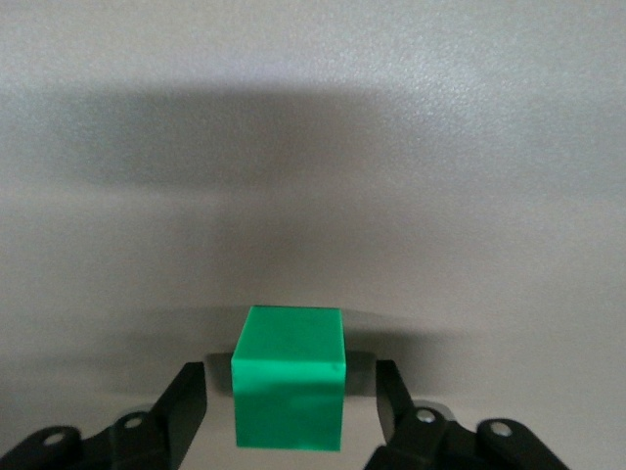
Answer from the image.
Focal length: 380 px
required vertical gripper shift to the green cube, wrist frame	2.5cm up
